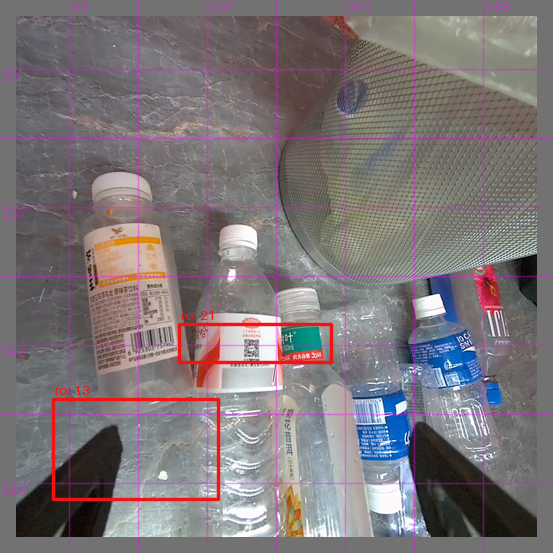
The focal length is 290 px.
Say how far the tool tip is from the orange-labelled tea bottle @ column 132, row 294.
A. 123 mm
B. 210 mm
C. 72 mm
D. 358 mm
A.
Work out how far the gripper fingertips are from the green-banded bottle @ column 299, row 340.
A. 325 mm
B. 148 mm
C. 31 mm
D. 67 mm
B.
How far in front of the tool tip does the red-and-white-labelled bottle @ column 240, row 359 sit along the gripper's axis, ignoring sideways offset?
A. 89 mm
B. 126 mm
A.
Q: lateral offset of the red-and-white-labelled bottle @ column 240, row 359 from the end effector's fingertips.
left 16 mm
